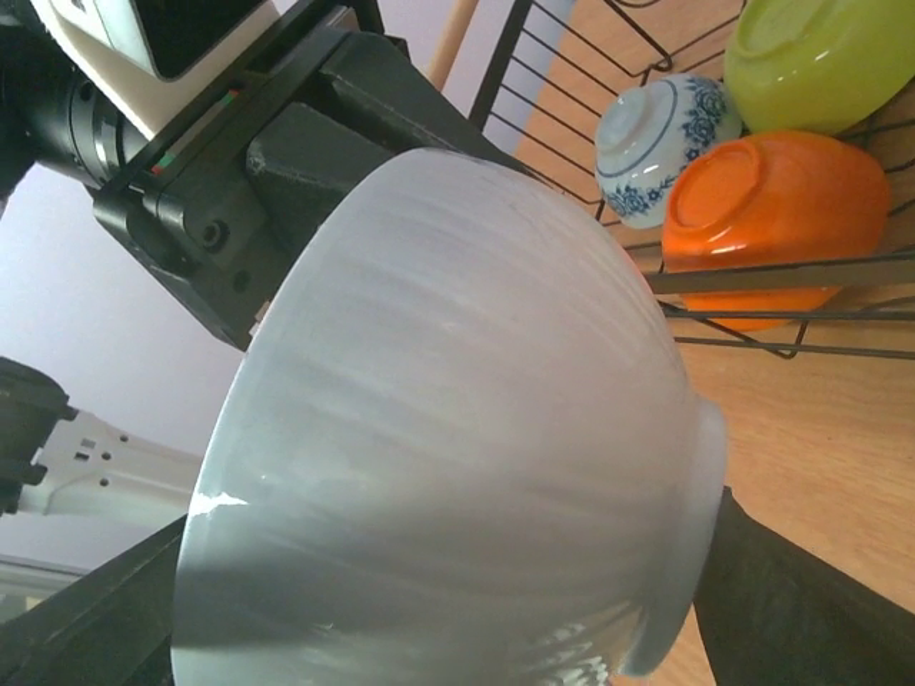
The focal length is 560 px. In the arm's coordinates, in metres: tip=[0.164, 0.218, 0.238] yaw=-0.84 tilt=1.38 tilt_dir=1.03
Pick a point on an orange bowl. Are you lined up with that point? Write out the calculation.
Orange bowl: pixel (779, 216)
Spot straight below the gripper: right of the image
Offset right in the image ≈ 0.034 m (measured in the arm's xy plane; from this camera angle, the point appears left of the landing spot)
Offset up in the image ≈ 0.183 m
Image right, in the arm's axes = (cos(yaw), sin(yaw)) = (cos(-0.84), sin(-0.84)) = (0.667, -0.745)
Image up, in the arm's axes = (-sin(yaw), cos(yaw)) = (0.745, 0.667)
Move = offset right * image right + offset up * image up = 0.034 * (0.667, -0.745) + 0.183 * (0.745, 0.667) = (0.159, 0.097) m
Target = tip + move = (0.164, 0.218) + (0.159, 0.097) = (0.323, 0.315) m
Length of the move = sqrt(0.159^2 + 0.097^2) = 0.186 m
Lined up (within 0.02 m)? 0.186 >= 0.02, so no
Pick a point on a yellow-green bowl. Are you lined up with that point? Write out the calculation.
Yellow-green bowl: pixel (822, 57)
Spot straight below the gripper: right of the image
Offset right in the image ≈ 0.089 m (measured in the arm's xy plane; from this camera angle, the point appears left of the landing spot)
Offset up in the image ≈ 0.260 m
Image right, in the arm's axes = (cos(yaw), sin(yaw)) = (cos(-0.84), sin(-0.84)) = (0.667, -0.745)
Image up, in the arm's axes = (-sin(yaw), cos(yaw)) = (0.745, 0.667)
Move = offset right * image right + offset up * image up = 0.089 * (0.667, -0.745) + 0.260 * (0.745, 0.667) = (0.253, 0.107) m
Target = tip + move = (0.164, 0.218) + (0.253, 0.107) = (0.417, 0.325) m
Length of the move = sqrt(0.253^2 + 0.107^2) = 0.275 m
Lined up (within 0.02 m)? 0.275 >= 0.02, so no
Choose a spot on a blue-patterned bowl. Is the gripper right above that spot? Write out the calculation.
Blue-patterned bowl: pixel (666, 143)
Spot straight below the gripper: right of the image
Offset right in the image ≈ 0.003 m
Offset up in the image ≈ 0.308 m
Image right, in the arm's axes = (cos(yaw), sin(yaw)) = (cos(-0.84), sin(-0.84)) = (0.667, -0.745)
Image up, in the arm's axes = (-sin(yaw), cos(yaw)) = (0.745, 0.667)
Move = offset right * image right + offset up * image up = 0.003 * (0.667, -0.745) + 0.308 * (0.745, 0.667) = (0.231, 0.203) m
Target = tip + move = (0.164, 0.218) + (0.231, 0.203) = (0.395, 0.421) m
Length of the move = sqrt(0.231^2 + 0.203^2) = 0.308 m
Lined up (within 0.02 m)? 0.308 >= 0.02, so no
